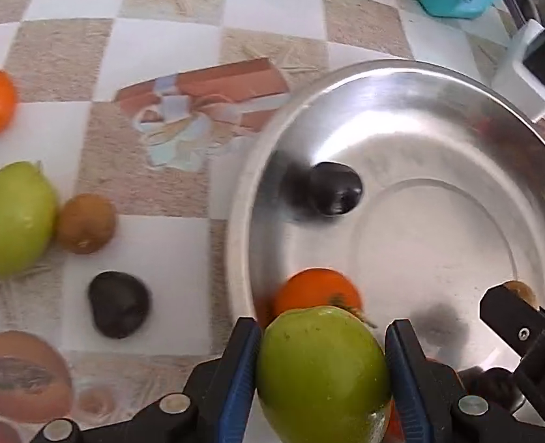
Is the green fruit at pixel (x=322, y=387) nearer the camera than the dark plum at pixel (x=118, y=303), or is it the reverse?
the green fruit
Is the spot at pixel (x=389, y=313) nearer the camera than the steel bowl at pixel (x=540, y=169), or is it the reverse?
the spot at pixel (x=389, y=313)
Is the brown fruit at pixel (x=87, y=224) nearer the camera than the white block at pixel (x=519, y=73), or is it the reverse?
the brown fruit
Is the spot at pixel (x=195, y=316) nearer the camera than the spot at pixel (x=282, y=12), or is it the reverse?
the spot at pixel (x=195, y=316)
